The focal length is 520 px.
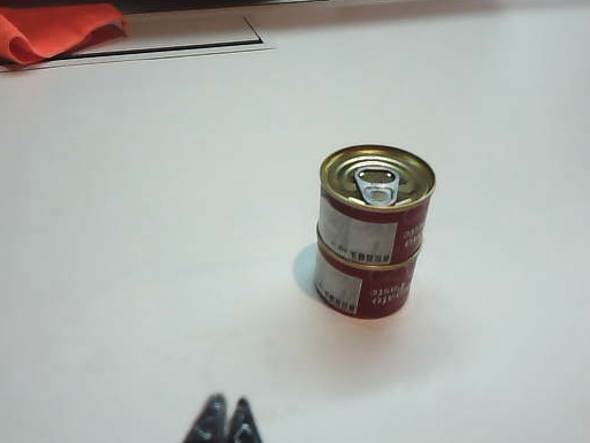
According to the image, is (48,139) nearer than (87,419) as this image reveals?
No

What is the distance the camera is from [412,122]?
451mm

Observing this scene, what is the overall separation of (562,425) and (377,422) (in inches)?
3.17

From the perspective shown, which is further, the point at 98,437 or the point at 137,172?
the point at 137,172

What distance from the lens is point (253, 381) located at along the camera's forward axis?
24.5cm

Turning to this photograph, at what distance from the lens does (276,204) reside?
0.354 meters

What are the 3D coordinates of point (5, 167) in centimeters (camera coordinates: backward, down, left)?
(-37.9, -4.0, 21.3)

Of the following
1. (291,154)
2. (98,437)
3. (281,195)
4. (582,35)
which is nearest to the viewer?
(98,437)

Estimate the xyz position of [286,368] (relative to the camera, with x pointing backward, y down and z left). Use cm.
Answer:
(-25.1, 7.0, 0.4)

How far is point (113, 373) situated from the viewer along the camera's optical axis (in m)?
0.245

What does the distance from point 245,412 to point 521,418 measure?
12.1 cm

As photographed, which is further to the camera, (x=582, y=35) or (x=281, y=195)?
(x=582, y=35)

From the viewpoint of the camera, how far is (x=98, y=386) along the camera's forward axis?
24.0cm

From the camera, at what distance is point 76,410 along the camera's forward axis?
230 mm

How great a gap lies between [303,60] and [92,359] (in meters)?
0.403

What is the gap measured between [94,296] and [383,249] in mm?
157

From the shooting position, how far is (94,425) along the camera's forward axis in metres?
0.225

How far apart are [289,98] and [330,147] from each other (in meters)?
0.095

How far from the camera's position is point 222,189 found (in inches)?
14.40

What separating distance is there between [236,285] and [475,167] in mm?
213

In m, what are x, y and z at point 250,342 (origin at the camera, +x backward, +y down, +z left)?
(-0.262, 0.060, 0.022)

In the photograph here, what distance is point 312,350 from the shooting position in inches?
10.22

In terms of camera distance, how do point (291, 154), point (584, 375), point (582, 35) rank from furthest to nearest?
point (582, 35), point (291, 154), point (584, 375)
